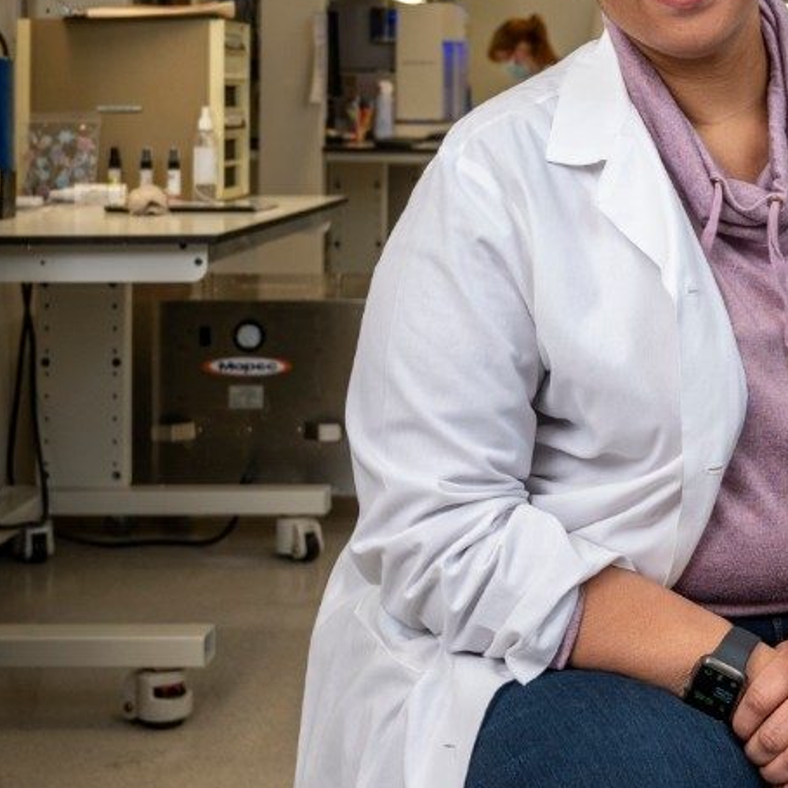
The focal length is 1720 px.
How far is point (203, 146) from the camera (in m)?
3.713
